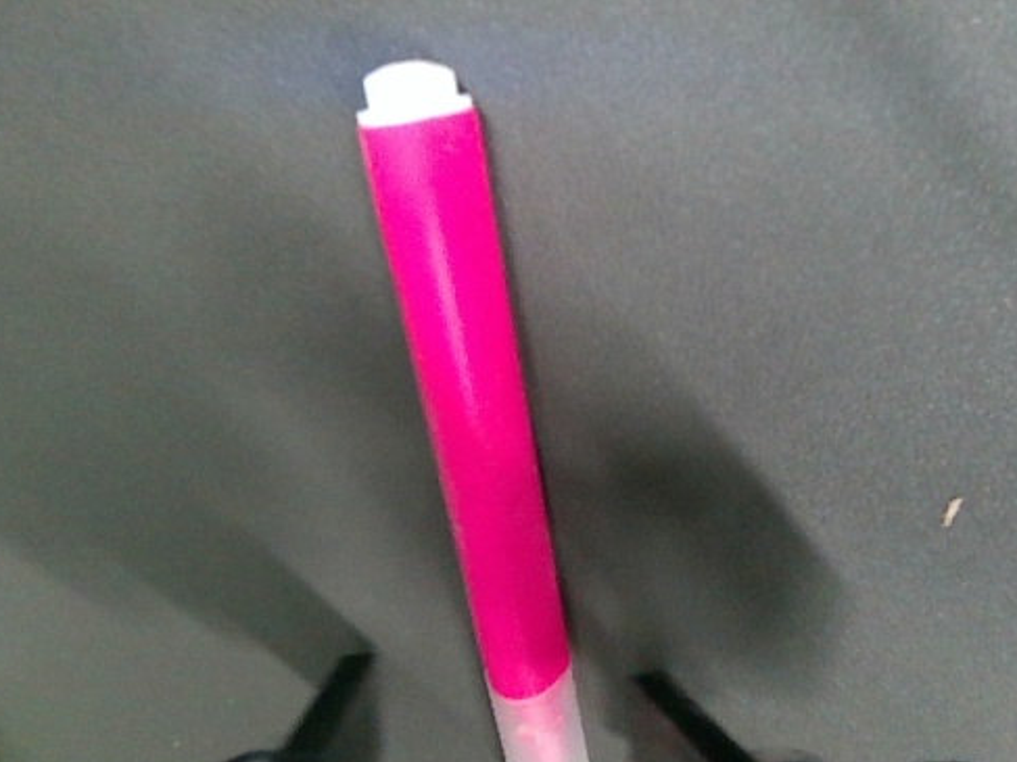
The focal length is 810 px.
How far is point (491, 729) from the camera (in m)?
0.158
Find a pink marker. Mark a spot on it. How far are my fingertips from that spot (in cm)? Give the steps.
Where the fingertips would meet: pixel (511, 730), depth ≈ 16.4 cm
Pink marker: pixel (422, 143), depth ≈ 9.9 cm
Forward = object depth - fingertip depth = 9.9 - 16.4 = -6.5 cm
Right of the fingertips ≈ -0.7 cm
Down from the fingertips ≈ -9.7 cm
Straight-line distance = √(forward² + right² + down²) = √((-6.5)² + (-0.7)² + (-9.7)²) = 11.7 cm
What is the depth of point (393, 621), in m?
0.150
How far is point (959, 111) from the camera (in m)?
0.098
